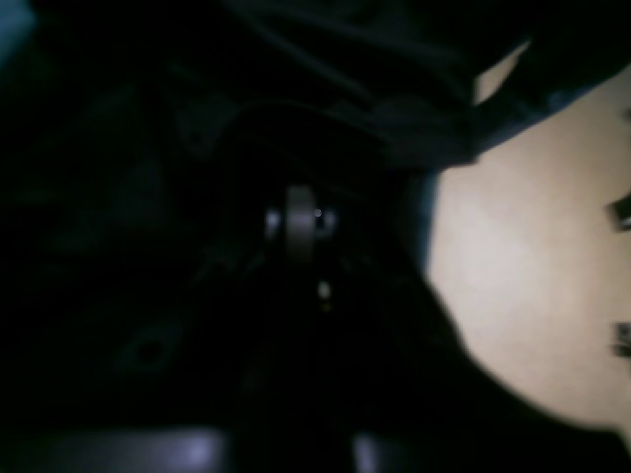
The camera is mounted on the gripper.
please estimate depth for the surface at (116, 185)
Use cm.

approximately 12.9 cm

How far is it from the surface at (487, 133) over to the surface at (96, 252)? Use cm.

approximately 98.8 cm

How far from the surface at (296, 44) is the surface at (442, 129)? Use cm.

approximately 7.7 cm

Check which of the surface at (98, 197) and the surface at (487, 133) is farther from the camera.

the surface at (487, 133)

Taking 5 cm as the threshold, is the surface at (96, 252) beyond it from the camera? Return a boolean.

true

